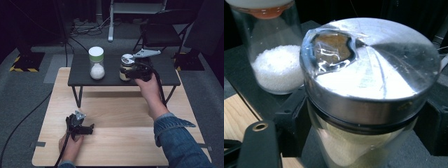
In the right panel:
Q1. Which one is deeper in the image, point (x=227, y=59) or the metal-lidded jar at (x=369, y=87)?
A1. point (x=227, y=59)

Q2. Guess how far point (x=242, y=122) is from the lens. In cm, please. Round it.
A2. 42

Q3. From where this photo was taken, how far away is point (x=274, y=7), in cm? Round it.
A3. 15

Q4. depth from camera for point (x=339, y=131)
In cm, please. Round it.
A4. 7

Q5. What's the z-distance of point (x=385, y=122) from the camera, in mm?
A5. 59

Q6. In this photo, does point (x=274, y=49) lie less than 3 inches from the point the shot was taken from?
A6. no

